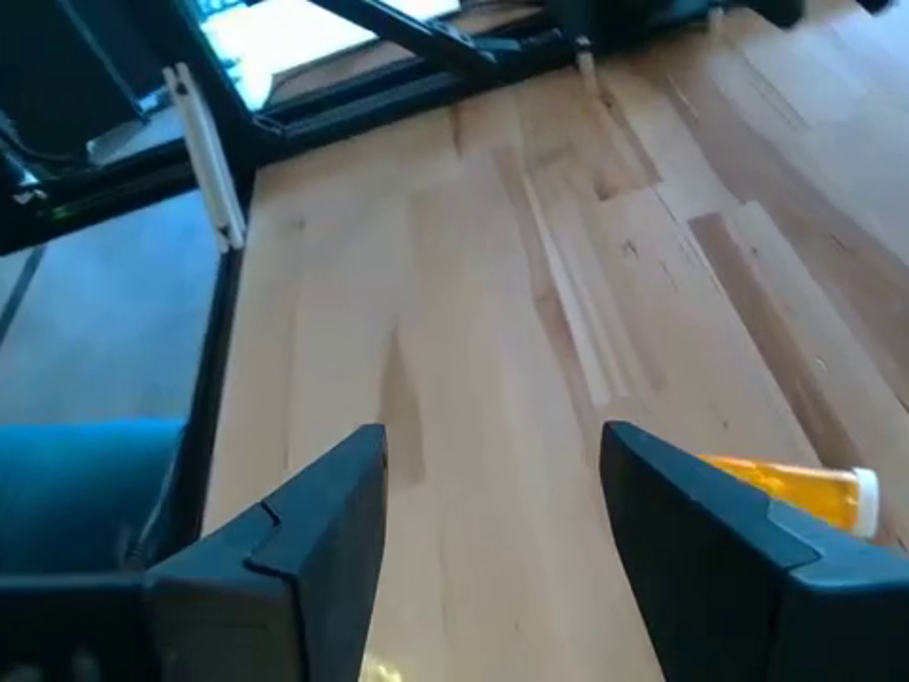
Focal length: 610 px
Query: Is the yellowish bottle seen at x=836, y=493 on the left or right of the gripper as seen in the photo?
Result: Hmm, right.
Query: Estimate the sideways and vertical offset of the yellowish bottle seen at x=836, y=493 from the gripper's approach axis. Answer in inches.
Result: You'd move 5.8 in to the right and 3.5 in down.
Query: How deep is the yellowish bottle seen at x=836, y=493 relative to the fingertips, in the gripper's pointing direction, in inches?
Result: 4.4 in.
